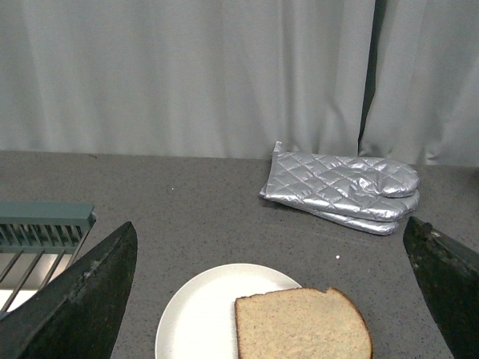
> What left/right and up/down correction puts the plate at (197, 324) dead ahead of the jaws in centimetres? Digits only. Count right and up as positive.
(-5.5, -26.7)
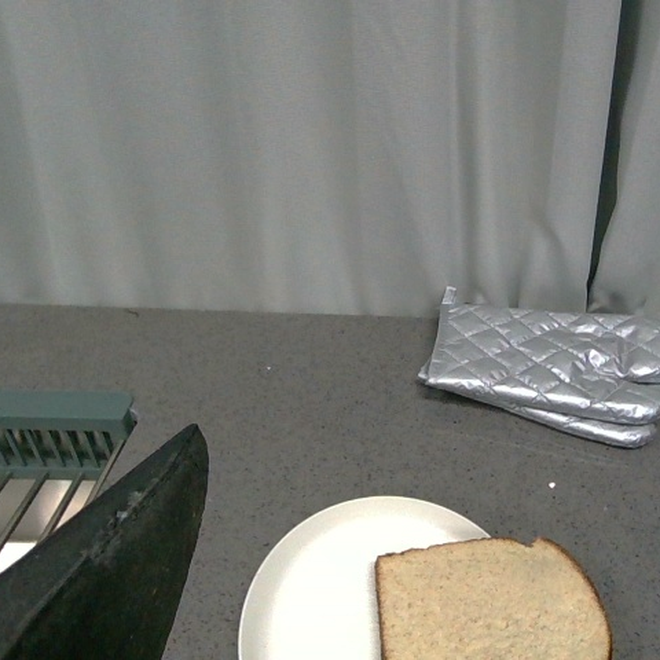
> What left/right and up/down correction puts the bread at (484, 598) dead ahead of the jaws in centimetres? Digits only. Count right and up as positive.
(5.7, -24.7)
